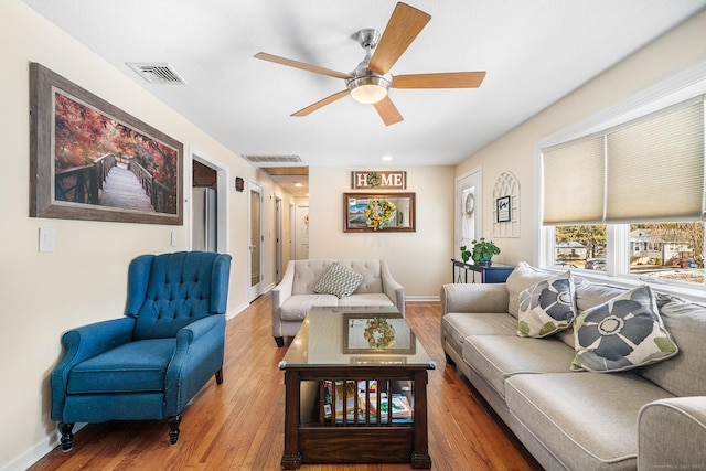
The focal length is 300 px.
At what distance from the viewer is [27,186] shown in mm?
1553

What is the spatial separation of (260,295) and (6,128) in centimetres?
447

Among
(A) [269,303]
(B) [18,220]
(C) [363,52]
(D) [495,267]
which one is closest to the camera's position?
(B) [18,220]

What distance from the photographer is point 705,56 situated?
5.12 feet

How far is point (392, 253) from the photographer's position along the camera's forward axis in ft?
16.8

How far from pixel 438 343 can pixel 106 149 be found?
10.8 feet

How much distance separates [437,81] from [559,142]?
61.4 inches

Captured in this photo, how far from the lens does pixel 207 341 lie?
79.4 inches

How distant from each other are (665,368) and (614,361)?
17 cm

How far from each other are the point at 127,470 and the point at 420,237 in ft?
14.5

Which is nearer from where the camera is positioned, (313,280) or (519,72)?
(519,72)

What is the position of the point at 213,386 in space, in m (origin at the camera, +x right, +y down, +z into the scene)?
(-1.08, 1.17, 2.32)

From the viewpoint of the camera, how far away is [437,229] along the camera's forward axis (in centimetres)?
513

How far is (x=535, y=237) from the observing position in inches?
117

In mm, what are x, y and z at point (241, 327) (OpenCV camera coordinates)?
(-1397, 1142, 3752)

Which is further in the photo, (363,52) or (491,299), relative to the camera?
(491,299)

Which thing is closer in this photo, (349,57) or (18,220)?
(18,220)

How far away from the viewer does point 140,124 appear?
2400 mm

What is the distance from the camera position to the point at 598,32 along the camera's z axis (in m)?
1.74

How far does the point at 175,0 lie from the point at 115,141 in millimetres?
1131

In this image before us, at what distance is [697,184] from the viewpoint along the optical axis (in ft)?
5.46

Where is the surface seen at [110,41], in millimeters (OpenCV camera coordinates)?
(-1492, -1196, 1853)

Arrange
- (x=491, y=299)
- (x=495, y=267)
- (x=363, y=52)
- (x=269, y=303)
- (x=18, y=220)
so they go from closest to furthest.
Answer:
(x=18, y=220)
(x=363, y=52)
(x=491, y=299)
(x=495, y=267)
(x=269, y=303)
